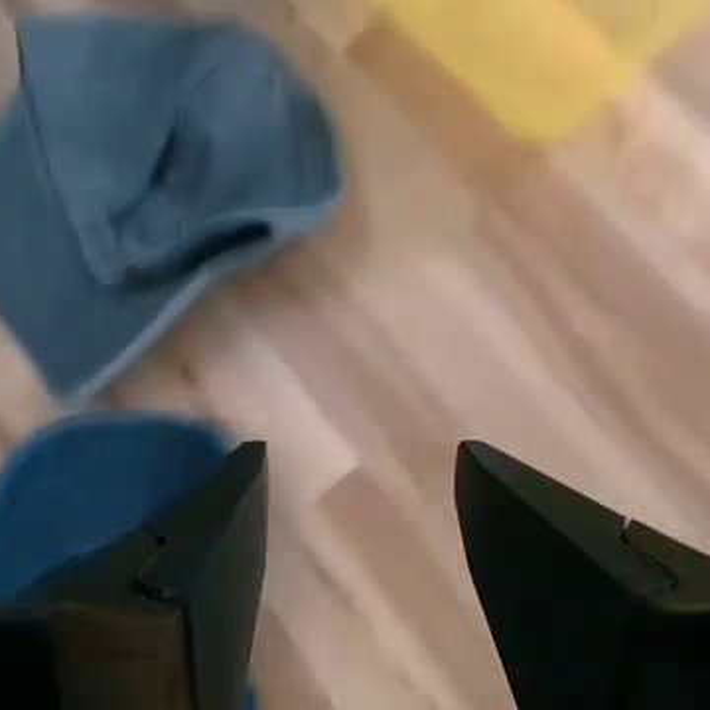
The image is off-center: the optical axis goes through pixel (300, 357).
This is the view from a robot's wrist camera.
Where does the grey hat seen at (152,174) lie, in centimeters, relative to the point between the gripper's closed fingertips? Use camera axes x right, y down, z forward.
(-10.1, -12.3, 25.1)
Express the brim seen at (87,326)'s location in a fingertip-centered frame whose axes match the camera (x right, y down, z forward). Units: centimeters.
(-13.9, -3.7, 25.6)
